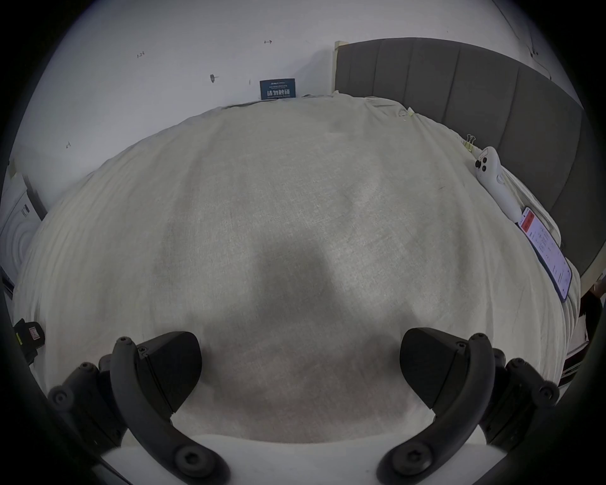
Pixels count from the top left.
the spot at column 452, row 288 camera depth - 90 millimeters
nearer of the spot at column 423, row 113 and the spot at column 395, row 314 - The spot at column 395, row 314
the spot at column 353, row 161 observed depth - 175 millimeters
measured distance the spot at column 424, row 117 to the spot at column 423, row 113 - 47 millimeters
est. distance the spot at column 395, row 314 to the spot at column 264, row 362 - 72 millimeters
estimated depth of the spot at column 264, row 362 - 72 millimeters
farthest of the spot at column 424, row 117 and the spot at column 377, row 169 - The spot at column 424, row 117
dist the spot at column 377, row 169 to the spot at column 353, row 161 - 27 millimeters
